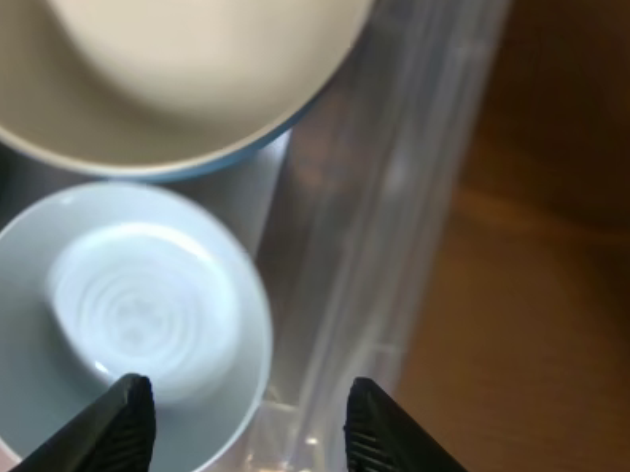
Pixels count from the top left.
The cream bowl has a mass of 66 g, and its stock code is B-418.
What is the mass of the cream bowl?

66 g

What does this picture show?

It is a close-up view from above of two bowls beside a clear plastic edge, with a gripper's dark fingers at the bottom.

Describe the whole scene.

Two round bowls sit on the left, a cream one with a blue outside at the top and a pale bluish-white one below it. A clear plastic edge runs diagonally to their right, with a brown surface beyond it. Two black ridged gripper fingers reach in from the bottom of the view.

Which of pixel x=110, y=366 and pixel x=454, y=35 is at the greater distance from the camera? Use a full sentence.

Depth comparison of pixel x=110, y=366 and pixel x=454, y=35: the farther is pixel x=454, y=35.

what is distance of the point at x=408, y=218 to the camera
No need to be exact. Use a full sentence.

The z-distance from the camera to the point at x=408, y=218 is 0.27 m.

